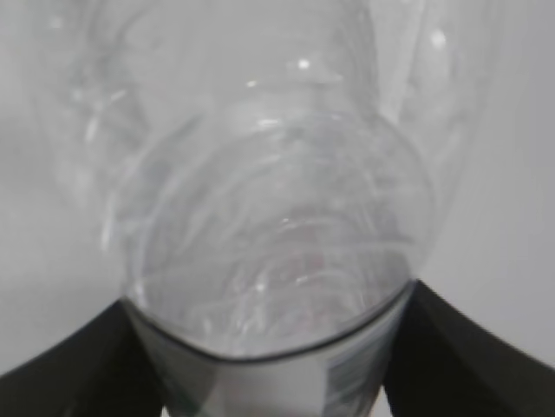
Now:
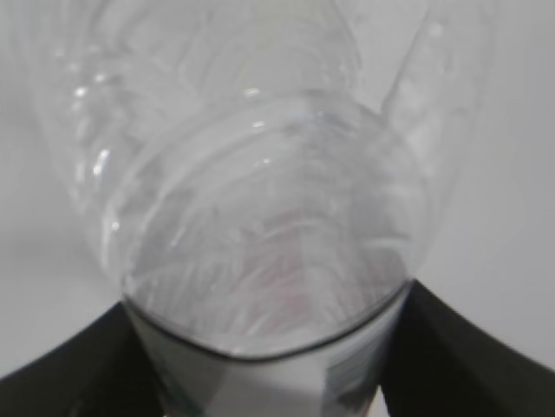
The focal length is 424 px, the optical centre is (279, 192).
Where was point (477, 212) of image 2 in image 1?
[525, 204]
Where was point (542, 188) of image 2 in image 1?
out of view
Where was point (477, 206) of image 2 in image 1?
[524, 197]
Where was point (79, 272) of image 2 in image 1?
hidden
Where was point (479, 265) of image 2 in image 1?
[542, 257]
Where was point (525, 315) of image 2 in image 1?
out of view
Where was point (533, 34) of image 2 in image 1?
[537, 17]
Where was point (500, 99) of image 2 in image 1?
[520, 87]
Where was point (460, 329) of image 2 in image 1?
on the gripper
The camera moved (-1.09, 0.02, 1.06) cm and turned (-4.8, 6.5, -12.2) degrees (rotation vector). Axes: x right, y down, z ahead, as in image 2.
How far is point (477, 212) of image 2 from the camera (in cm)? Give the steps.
Match in image 1: (525, 204)
Lens distortion: small
With the camera's turn undone = (525, 204) rotated by (4.8, -6.5, 12.2) degrees = (460, 213)
Shift in x = 460 - 477 = -17 px
Pixels from centre = 460 - 279 = 181 px
Depth = (focal length * move right - pixels from centre * move ahead) / shift = (424 * (-1.09) - 181 * 1.06) / (-17) = (-462.16 - 191.86) / (-17) = -654.02 / (-17) = 38.5 cm
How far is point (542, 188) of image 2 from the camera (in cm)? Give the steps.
Match in image 1: out of view, so can't triangulate
Depth: about 36.0 cm
